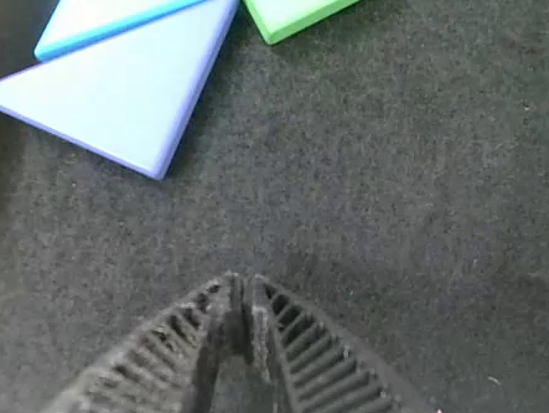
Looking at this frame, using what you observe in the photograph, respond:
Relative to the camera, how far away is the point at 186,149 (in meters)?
0.142

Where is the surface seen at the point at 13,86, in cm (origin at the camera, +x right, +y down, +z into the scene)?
(-5.9, -2.7, 12.9)

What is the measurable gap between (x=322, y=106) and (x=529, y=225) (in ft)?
0.200

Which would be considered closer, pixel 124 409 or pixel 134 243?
pixel 124 409

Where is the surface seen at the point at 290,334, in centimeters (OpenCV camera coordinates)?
(0.3, 2.4, 10.7)

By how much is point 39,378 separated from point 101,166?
2.05 inches

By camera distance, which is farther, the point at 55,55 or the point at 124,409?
the point at 55,55

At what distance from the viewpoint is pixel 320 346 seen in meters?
0.101

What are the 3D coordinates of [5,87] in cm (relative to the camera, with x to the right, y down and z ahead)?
(-6.1, -2.7, 12.9)

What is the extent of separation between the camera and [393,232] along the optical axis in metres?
0.143

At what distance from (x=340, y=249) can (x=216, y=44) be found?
2.31 inches

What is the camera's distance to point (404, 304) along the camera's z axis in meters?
0.140

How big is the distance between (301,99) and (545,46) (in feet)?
0.214

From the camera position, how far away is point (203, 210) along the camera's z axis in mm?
141

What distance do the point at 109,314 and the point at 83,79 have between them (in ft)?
0.183

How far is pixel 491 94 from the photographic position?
0.146 meters

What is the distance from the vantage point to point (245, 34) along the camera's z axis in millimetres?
144

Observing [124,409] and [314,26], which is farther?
[314,26]

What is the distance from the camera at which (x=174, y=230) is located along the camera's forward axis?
140mm

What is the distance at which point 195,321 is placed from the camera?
0.365 ft

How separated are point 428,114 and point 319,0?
0.040 metres
